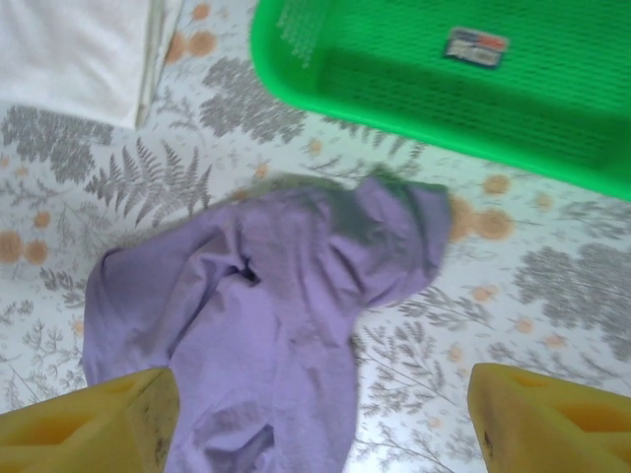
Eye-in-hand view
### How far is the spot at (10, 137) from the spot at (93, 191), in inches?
5.4 inches or so.

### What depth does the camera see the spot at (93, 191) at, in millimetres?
Roughly 442 millimetres from the viewpoint.

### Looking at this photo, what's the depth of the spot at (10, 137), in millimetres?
I'd estimate 467 millimetres.

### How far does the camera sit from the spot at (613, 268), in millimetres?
It's roughly 347 millimetres from the lens.

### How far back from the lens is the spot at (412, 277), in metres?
Somewhere near 0.345 metres.

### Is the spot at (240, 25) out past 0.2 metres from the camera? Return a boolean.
True

